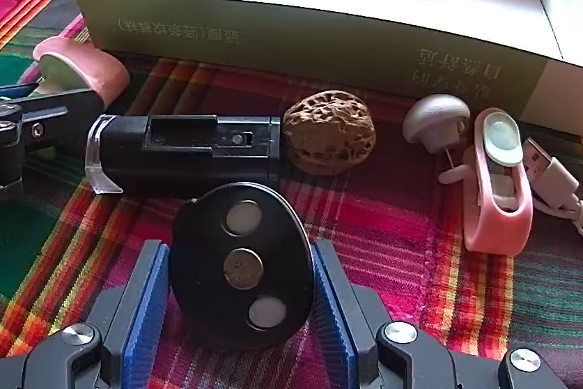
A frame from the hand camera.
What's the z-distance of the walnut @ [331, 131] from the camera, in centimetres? It's roughly 12.9 cm from the lens.
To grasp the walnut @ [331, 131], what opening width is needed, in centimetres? Maybe 2.8 cm.
